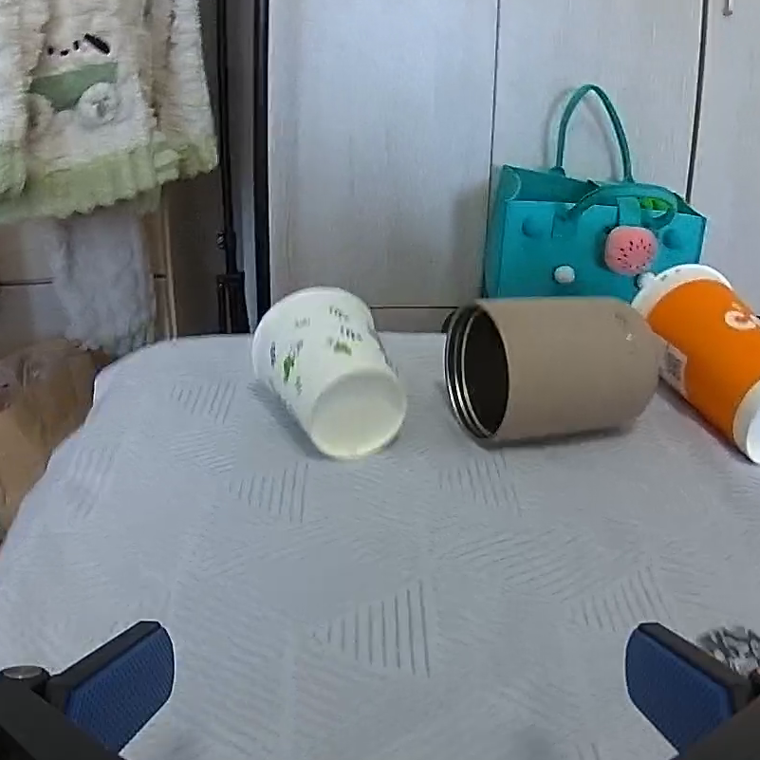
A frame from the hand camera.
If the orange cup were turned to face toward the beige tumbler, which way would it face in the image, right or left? left
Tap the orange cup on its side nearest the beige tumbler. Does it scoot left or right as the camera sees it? right
